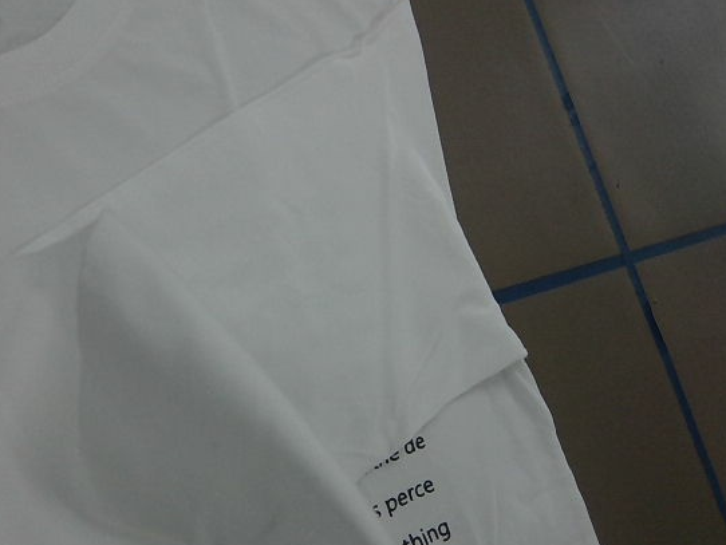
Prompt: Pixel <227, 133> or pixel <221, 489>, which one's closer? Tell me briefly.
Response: Pixel <221, 489> is closest.

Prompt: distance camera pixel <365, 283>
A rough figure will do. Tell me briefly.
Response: Somewhere near 35 cm.

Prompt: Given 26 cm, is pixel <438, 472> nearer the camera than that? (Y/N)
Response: N

